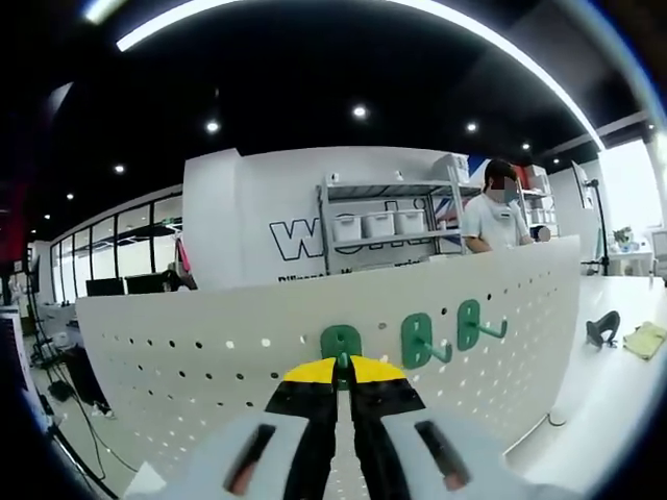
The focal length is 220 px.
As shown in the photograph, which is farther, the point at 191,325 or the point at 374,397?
the point at 191,325

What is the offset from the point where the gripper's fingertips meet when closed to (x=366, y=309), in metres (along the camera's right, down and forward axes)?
(0.020, -0.015, 0.014)

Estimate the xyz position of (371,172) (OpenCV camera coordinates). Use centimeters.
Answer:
(42.9, -107.7, 270.8)

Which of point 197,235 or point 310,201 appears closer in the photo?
point 197,235

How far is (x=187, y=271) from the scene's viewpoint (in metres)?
1.972

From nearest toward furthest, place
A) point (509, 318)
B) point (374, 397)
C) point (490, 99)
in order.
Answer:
1. point (374, 397)
2. point (509, 318)
3. point (490, 99)

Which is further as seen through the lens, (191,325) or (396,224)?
(396,224)

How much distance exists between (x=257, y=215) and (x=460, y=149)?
3332 millimetres

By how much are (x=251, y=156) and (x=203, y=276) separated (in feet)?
5.227

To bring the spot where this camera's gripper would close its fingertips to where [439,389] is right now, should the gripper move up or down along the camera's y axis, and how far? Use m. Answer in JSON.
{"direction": "down", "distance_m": 0.063}

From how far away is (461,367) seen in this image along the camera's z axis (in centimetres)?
15.1

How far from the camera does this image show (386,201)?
2706mm

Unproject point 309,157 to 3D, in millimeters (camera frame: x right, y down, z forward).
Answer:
(-376, -1236, 2592)

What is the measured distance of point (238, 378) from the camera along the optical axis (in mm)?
126

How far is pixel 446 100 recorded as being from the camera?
2.080 metres

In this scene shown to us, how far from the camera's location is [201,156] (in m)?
2.143

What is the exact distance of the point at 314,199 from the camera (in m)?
2.578

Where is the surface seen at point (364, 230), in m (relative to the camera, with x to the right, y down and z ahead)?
(0.256, -0.243, 2.178)

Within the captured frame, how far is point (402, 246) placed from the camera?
2688 millimetres

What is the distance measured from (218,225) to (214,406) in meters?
2.415

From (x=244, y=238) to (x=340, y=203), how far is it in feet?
3.997

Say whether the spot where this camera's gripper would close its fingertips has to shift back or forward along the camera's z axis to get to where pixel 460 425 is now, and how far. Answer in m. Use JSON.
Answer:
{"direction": "back", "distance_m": 0.081}

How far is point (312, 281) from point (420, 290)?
7.4 centimetres

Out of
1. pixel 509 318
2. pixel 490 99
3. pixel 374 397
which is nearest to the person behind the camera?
pixel 374 397

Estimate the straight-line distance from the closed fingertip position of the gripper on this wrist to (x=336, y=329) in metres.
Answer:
0.008

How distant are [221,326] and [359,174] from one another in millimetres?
2792

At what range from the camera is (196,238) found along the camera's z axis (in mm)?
2099
